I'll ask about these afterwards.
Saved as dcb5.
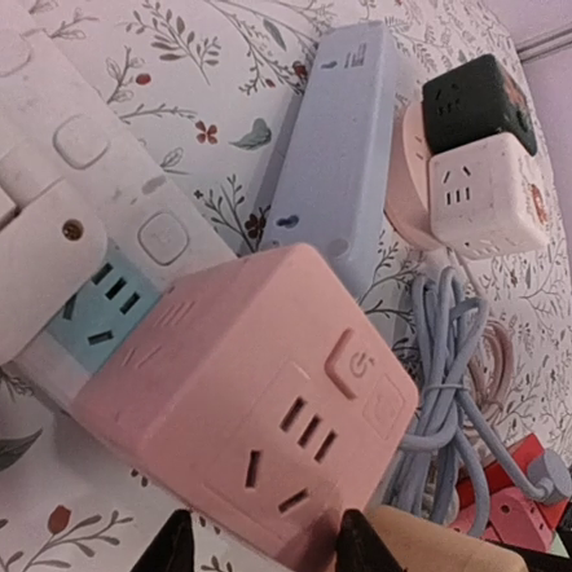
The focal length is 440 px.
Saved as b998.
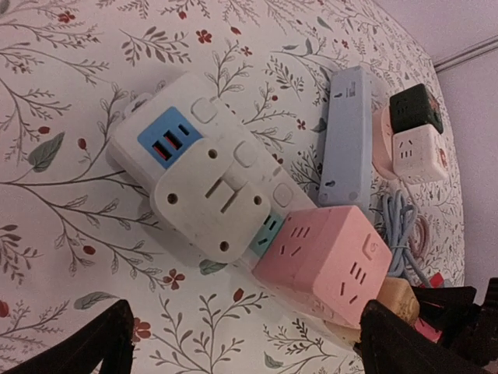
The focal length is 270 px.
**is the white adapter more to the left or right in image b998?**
right

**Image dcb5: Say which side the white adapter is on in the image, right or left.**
right

